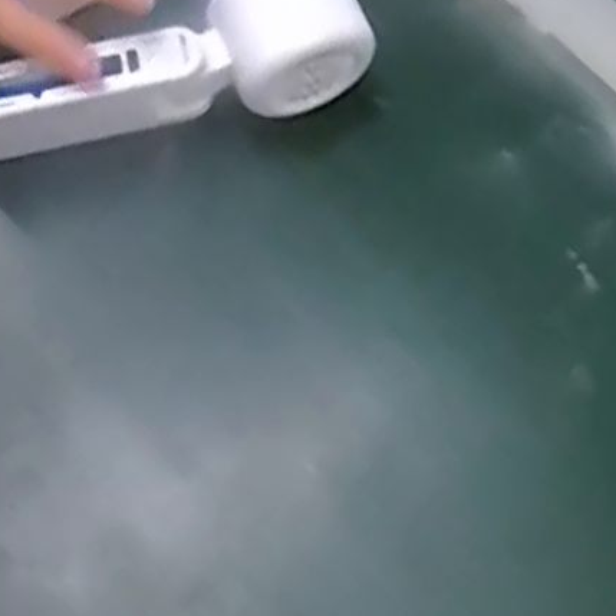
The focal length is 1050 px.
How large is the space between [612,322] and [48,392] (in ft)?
0.71

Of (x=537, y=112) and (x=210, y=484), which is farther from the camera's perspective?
(x=537, y=112)

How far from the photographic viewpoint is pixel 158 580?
35.6 cm

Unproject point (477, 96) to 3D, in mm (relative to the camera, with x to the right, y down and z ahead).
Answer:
(70, -87, 442)

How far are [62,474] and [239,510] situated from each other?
0.212ft

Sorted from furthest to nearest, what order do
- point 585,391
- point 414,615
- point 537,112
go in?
1. point 537,112
2. point 585,391
3. point 414,615

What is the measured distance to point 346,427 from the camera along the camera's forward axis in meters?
0.38

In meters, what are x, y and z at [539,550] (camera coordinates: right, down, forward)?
(0.081, 0.085, 0.370)

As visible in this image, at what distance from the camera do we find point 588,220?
0.43 meters

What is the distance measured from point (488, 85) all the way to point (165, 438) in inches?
7.85

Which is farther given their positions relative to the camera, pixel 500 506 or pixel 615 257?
pixel 615 257

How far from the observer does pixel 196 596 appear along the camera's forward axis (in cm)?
35.4

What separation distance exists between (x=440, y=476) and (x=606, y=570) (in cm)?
6.5

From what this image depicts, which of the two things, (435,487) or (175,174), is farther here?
(175,174)

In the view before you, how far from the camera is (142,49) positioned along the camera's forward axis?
402 mm

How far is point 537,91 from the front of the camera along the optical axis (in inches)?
17.45

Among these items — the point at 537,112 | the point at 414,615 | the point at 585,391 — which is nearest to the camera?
the point at 414,615

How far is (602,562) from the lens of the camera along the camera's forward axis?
370mm

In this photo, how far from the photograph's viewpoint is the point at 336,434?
380 mm

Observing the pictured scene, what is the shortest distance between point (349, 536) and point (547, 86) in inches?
8.10

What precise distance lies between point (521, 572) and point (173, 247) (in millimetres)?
177

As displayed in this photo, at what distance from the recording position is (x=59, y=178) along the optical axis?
42.2 centimetres

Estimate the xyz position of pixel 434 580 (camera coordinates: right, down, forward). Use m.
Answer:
(0.044, 0.094, 0.364)
